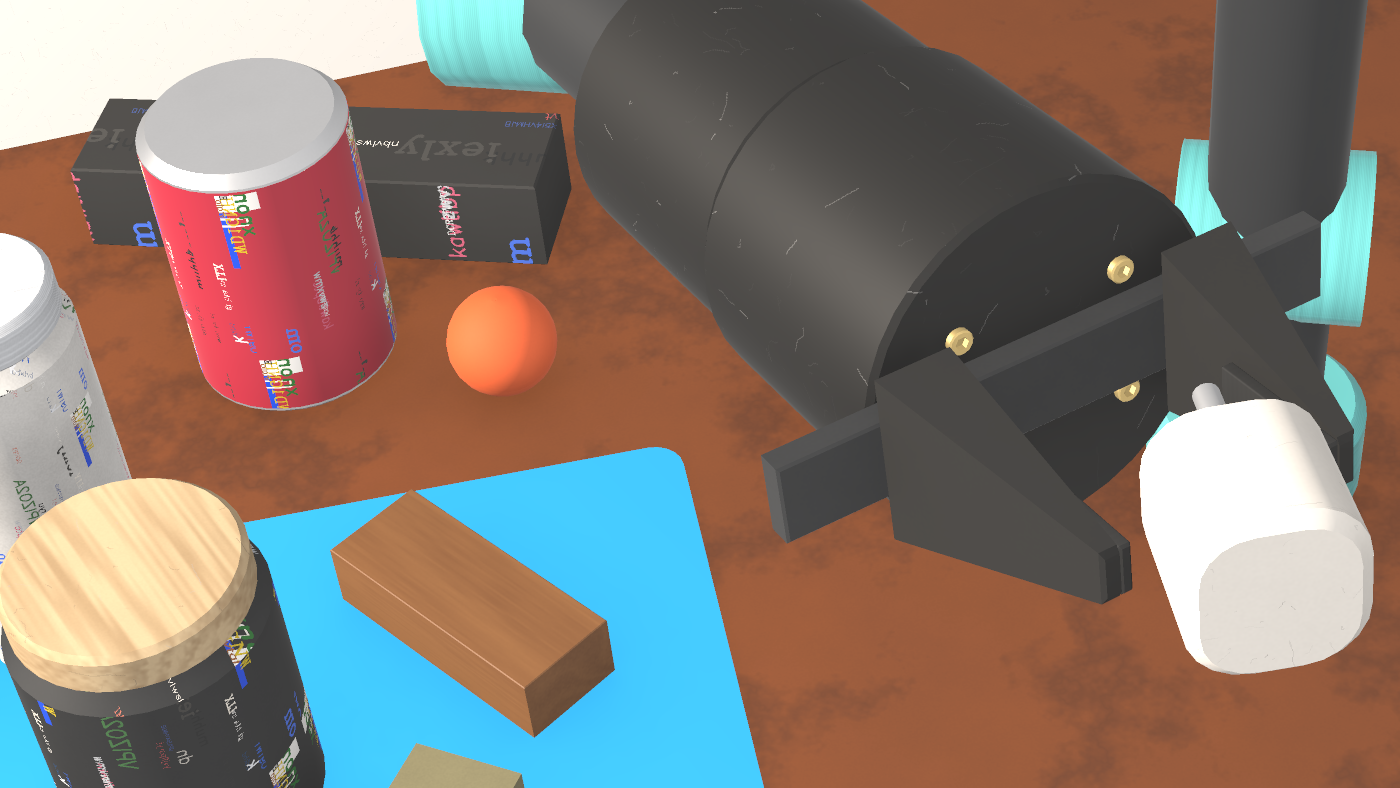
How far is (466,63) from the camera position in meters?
0.60

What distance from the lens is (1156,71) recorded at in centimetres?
104.3

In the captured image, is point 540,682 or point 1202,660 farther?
point 540,682

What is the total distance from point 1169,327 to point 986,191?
46mm

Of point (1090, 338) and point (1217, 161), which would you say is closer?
point (1090, 338)

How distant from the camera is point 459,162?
975 mm

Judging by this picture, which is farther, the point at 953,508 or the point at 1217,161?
the point at 1217,161

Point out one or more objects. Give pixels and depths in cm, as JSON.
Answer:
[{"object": "plug", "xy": [1255, 535], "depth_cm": 39.4}, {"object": "ball", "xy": [501, 341], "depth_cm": 90.7}]

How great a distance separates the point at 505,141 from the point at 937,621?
26.9cm

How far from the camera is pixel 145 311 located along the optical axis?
987mm

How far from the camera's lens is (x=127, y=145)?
100.1 centimetres

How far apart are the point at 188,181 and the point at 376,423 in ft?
0.39

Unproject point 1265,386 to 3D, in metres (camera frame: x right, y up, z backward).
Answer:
(0.096, 0.001, -0.438)

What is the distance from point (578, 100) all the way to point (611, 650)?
32.6 cm

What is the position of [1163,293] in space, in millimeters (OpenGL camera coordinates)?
(82, 18, -457)

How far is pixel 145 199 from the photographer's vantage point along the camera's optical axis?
998 millimetres

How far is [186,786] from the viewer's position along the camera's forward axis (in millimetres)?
745

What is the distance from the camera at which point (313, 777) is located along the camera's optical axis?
0.79 m
